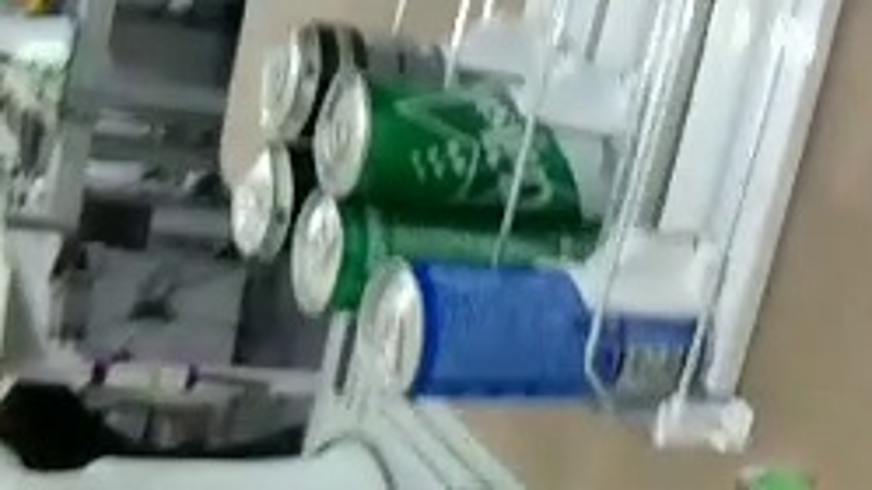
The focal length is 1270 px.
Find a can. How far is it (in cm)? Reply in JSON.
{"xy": [450, 330], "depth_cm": 44.9}
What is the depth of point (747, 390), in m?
0.501
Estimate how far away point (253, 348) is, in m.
3.567
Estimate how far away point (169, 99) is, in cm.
268.5
